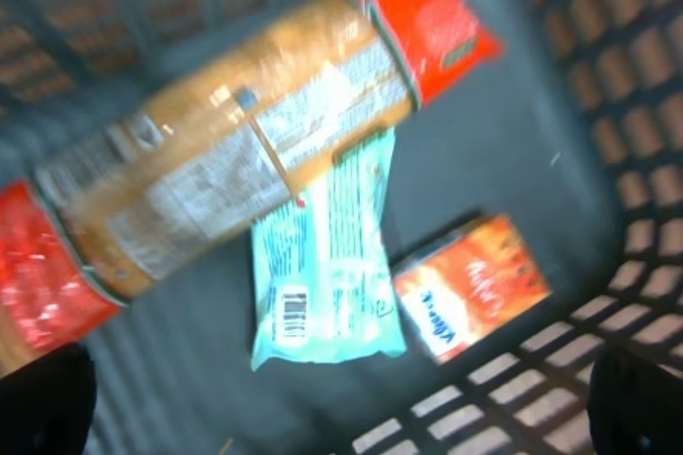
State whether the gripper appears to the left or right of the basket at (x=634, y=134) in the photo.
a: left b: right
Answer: a: left
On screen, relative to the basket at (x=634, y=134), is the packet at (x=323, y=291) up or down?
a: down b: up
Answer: a: down
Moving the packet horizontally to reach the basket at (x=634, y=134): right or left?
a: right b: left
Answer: a: right
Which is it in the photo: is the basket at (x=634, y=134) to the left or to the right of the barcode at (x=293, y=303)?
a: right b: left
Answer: a: right
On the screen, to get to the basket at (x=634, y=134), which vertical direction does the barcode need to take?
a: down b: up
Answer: b: up
